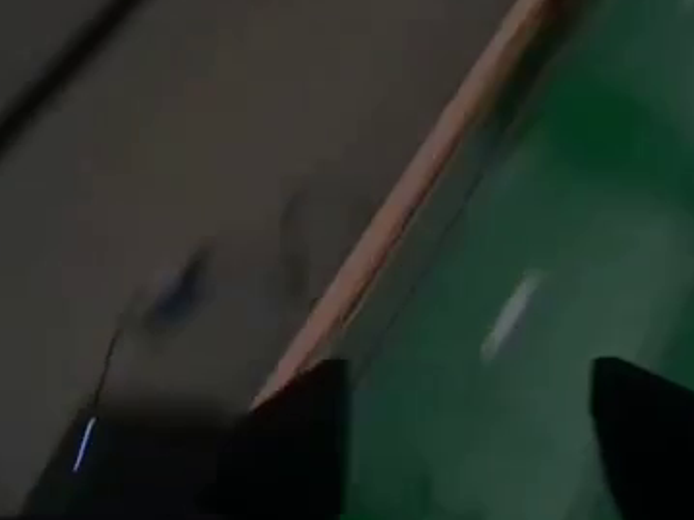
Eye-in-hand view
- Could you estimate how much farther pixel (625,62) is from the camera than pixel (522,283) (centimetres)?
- Roughly 5.7 centimeters.
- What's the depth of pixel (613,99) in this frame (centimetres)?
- 42.0 centimeters or so.
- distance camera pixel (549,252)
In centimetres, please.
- The depth is 38.0 centimeters.
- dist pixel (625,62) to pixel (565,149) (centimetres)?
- approx 8.8 centimeters
